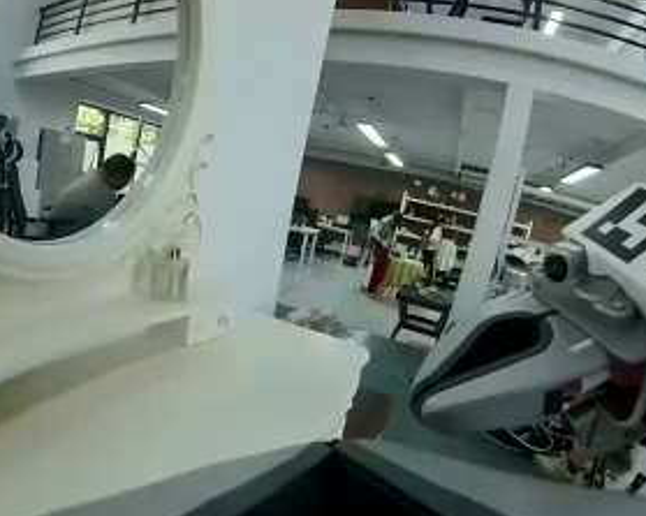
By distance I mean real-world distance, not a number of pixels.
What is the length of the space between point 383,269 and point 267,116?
4.675 meters

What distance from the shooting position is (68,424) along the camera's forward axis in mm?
347

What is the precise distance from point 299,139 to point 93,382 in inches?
40.50

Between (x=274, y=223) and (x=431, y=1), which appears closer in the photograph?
(x=274, y=223)

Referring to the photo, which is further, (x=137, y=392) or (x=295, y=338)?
(x=295, y=338)

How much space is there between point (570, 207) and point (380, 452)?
636.4 centimetres

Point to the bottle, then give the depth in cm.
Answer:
(174, 269), 60.6 cm

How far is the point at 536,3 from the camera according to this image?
8.362 ft

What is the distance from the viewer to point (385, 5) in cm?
300.3

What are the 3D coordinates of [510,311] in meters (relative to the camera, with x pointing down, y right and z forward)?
(0.031, 0.115, 0.198)

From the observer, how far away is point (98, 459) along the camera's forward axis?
1.032 feet

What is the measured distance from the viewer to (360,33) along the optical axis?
2.821 meters

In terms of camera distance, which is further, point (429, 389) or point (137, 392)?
point (137, 392)

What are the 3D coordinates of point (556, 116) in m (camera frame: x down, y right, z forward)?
(-1.407, 2.273, 2.965)

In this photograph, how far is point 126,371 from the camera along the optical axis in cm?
49.9

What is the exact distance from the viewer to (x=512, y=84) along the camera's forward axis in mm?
2555

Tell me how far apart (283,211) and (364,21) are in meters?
2.455

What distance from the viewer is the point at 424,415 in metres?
0.171
